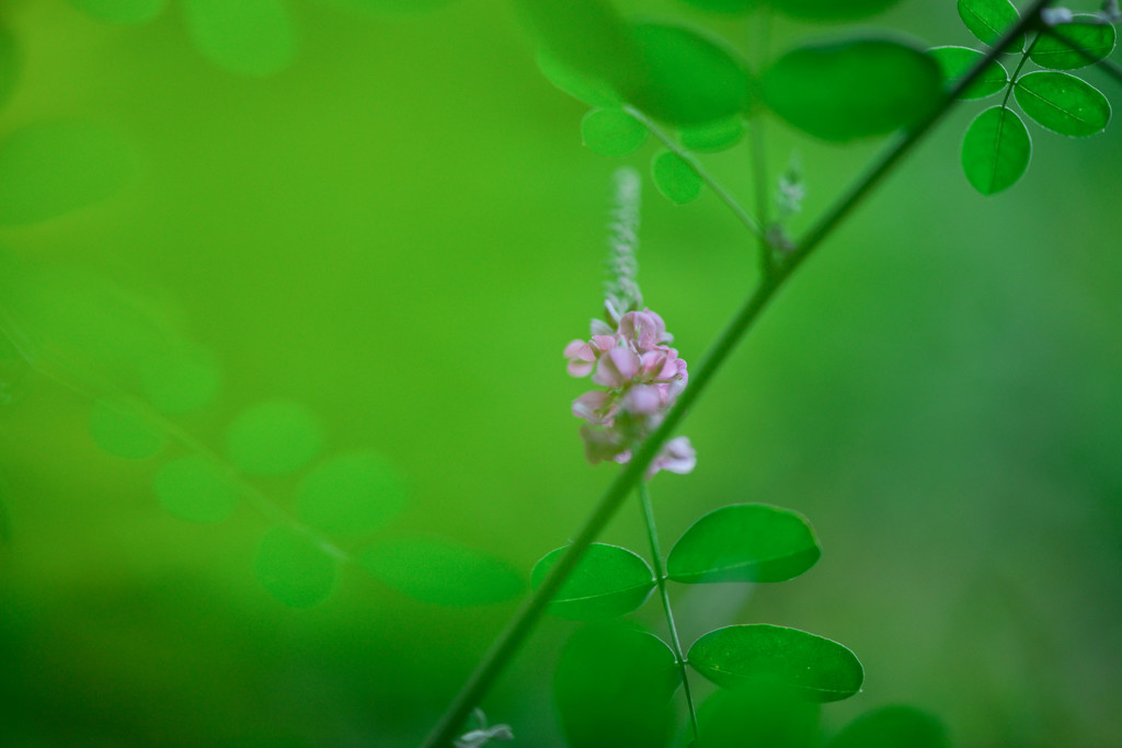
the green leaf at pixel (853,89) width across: 10 millimetres
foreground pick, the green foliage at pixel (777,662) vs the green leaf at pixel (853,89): The green leaf
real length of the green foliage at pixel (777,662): 23 millimetres
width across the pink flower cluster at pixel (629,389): 14 millimetres
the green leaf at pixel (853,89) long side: 18 millimetres
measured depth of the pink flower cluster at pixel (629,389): 96 millimetres
